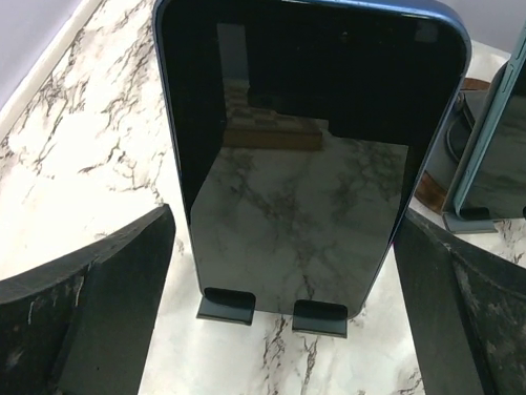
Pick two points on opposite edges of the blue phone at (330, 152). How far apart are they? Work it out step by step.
Actual span ≈ 6.9 cm
Edge pixels: (171, 131), (423, 165)
Span in the image = √((423 - 171)² + (165 - 131)²) = 254 px
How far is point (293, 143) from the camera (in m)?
0.111
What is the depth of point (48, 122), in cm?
25.5
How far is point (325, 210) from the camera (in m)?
0.131
